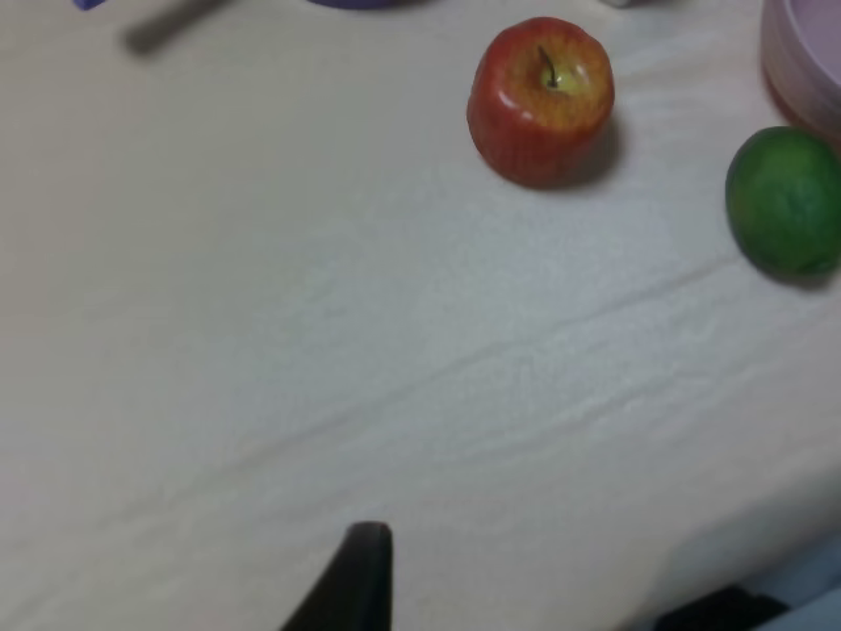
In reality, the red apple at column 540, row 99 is 2.7 inches wide.
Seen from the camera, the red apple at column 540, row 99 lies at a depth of 15.1 inches.
